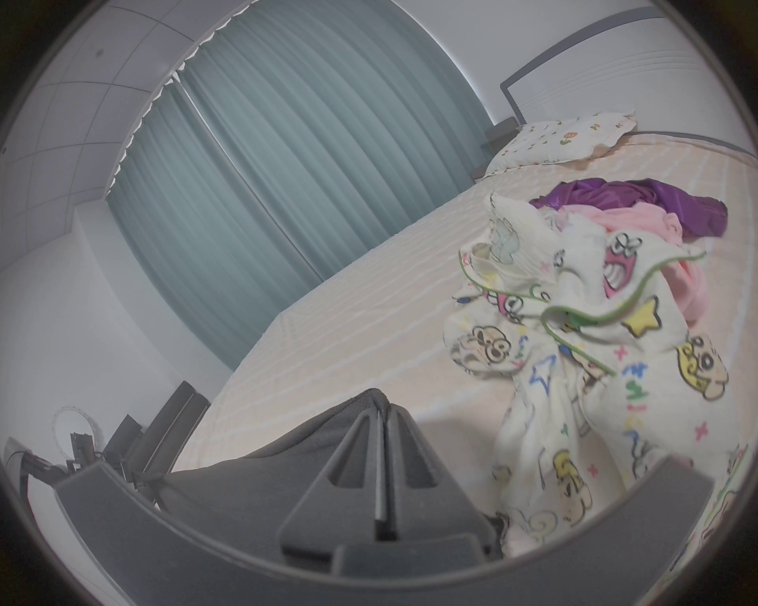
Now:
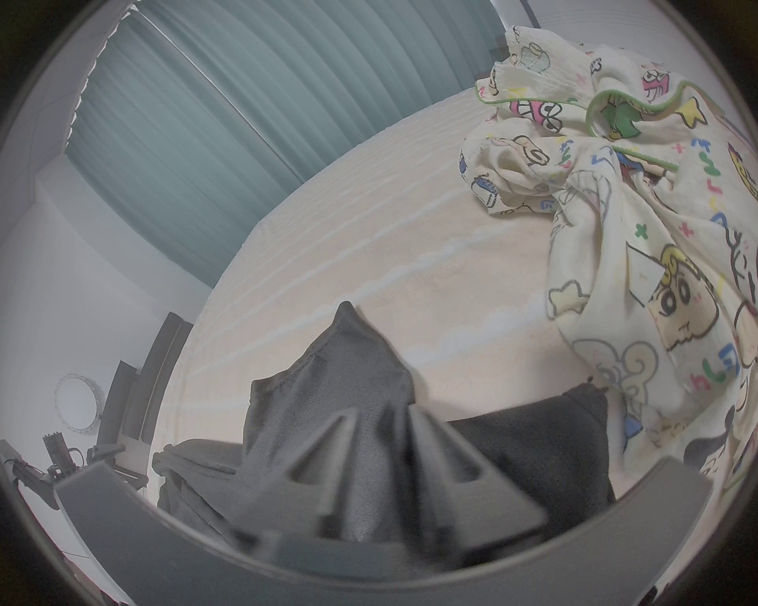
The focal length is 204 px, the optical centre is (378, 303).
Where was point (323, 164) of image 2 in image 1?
[340, 262]
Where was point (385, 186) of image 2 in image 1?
[391, 319]
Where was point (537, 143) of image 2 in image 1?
[503, 329]
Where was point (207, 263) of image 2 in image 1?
[227, 339]
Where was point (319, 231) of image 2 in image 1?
[334, 355]
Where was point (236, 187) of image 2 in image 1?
[261, 276]
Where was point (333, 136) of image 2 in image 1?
[349, 237]
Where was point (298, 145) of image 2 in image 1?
[318, 244]
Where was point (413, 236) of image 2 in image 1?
[409, 388]
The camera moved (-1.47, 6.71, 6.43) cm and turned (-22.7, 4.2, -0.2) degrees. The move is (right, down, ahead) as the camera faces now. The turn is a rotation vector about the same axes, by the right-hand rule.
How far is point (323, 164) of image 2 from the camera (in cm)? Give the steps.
In image 1: (340, 262)
Lens distortion: too large to triangulate
Depth ≈ 117.9 cm
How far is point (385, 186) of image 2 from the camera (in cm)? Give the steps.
In image 1: (391, 319)
Lens distortion: too large to triangulate
Depth ≈ 29.9 cm
